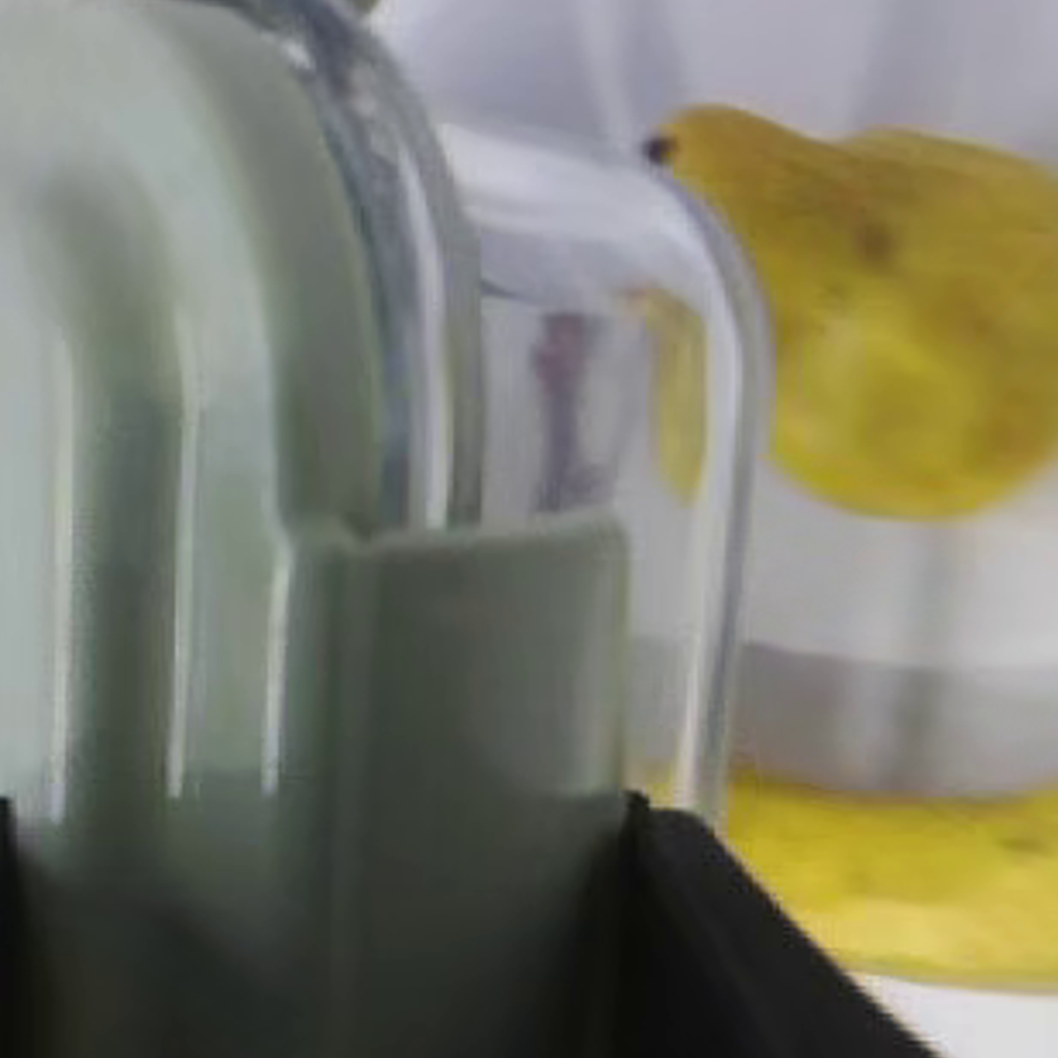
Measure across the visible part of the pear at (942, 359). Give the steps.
Physical span ≈ 6.7 cm
Endpoints: (853, 139), (998, 495)
Apparent span = √((998 − 853)² + (495 − 139)²) = 384 px
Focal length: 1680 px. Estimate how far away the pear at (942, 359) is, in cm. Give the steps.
Depth = focal length × physical span ÷ apparent span = 1680 × 6.7 ÷ 384 = 29.3 cm
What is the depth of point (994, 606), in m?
0.33
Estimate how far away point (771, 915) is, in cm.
9.8
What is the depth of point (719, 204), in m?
0.28
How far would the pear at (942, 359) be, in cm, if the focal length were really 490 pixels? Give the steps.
Depth = focal length × physical span ÷ apparent span = 490 × 6.7 ÷ 384 = 8.5 cm
